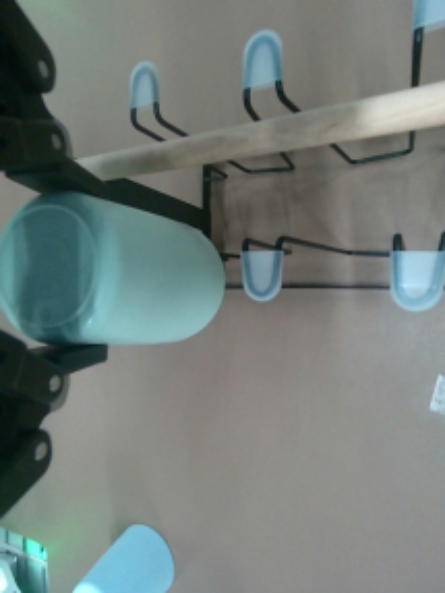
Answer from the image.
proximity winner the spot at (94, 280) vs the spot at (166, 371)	the spot at (94, 280)
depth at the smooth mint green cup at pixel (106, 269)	12.5 cm
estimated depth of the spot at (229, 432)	35.1 cm
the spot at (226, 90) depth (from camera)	34.0 cm
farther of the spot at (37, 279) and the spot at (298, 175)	the spot at (298, 175)
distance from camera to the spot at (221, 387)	35.3 cm
